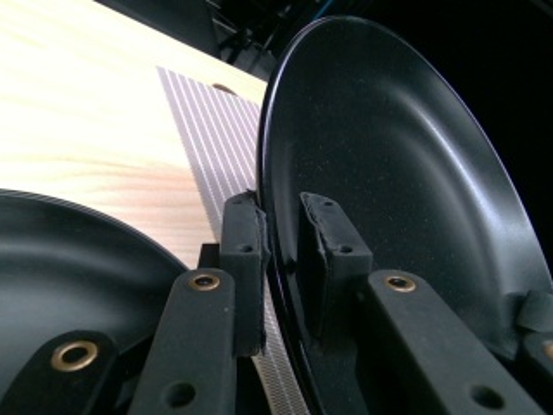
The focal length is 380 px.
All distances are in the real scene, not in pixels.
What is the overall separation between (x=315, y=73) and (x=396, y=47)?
0.227ft

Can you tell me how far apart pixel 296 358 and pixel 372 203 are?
0.408 ft

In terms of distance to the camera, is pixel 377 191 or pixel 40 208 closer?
pixel 40 208

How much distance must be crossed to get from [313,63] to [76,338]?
0.522ft

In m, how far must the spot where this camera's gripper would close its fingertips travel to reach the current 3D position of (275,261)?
0.02

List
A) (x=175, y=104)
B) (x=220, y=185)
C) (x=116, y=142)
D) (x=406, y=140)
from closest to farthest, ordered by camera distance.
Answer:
(x=406, y=140)
(x=116, y=142)
(x=220, y=185)
(x=175, y=104)

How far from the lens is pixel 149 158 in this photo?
0.29m

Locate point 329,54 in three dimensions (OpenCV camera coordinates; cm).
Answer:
(2.6, -7.6, 18.9)

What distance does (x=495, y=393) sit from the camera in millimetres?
48

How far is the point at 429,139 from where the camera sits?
0.774ft

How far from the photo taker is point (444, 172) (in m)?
0.24

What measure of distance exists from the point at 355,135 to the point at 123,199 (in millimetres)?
155

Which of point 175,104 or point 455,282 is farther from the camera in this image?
point 175,104

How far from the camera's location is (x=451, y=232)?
0.739 feet

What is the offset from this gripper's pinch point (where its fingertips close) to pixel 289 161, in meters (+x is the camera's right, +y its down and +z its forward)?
(0.005, -0.027, 0.044)

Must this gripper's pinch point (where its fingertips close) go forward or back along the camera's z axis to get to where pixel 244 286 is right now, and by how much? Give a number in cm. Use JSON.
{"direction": "back", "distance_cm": 3.6}

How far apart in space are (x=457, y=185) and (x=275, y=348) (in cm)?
15.8

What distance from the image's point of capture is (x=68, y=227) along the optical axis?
16.4 cm

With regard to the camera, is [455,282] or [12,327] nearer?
[12,327]

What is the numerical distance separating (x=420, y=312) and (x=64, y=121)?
0.27 metres

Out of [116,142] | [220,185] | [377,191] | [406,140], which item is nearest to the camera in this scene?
[377,191]

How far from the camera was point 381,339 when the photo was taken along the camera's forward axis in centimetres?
6.3

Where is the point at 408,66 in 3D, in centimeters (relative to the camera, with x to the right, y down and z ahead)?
(7.7, -8.3, 22.6)

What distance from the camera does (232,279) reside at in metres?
0.07

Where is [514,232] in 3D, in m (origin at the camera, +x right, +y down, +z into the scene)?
(0.142, 0.015, 0.235)

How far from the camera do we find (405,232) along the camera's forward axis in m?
0.20

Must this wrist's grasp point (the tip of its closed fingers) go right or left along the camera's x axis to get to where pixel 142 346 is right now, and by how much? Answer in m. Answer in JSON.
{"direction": "left", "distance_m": 0.024}
